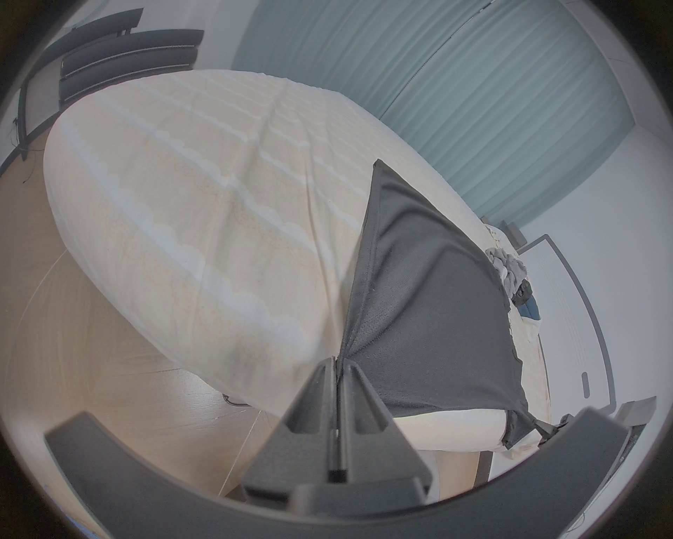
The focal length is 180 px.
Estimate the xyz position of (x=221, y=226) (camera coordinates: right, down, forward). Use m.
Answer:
(-0.085, -0.032, 0.121)

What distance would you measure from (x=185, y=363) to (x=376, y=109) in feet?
5.873

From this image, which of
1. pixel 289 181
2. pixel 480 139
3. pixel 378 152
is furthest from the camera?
pixel 480 139

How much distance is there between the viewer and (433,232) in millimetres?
282

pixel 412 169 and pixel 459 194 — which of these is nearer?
pixel 412 169

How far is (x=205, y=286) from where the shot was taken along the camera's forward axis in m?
0.100

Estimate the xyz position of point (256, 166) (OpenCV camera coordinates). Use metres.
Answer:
(-0.083, -0.111, 0.169)

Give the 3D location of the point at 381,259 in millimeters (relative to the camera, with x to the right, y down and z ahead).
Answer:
(48, -11, 184)

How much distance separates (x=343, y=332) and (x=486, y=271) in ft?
1.374

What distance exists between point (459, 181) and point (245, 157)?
71.42 inches

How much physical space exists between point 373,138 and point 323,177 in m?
0.427

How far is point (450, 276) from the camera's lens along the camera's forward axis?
253 millimetres

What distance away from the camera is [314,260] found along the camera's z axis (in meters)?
0.154

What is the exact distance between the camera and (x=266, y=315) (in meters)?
0.114

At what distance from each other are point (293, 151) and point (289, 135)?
1.99 inches

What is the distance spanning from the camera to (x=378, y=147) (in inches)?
18.18

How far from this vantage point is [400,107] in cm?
109.5

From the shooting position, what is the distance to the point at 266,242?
0.137 meters

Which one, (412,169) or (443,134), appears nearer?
(412,169)

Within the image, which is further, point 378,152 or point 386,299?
point 378,152

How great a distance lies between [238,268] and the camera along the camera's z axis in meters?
0.116

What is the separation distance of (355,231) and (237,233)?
12.5 cm

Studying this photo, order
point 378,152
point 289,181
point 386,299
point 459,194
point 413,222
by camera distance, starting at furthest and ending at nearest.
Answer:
point 459,194
point 378,152
point 413,222
point 289,181
point 386,299
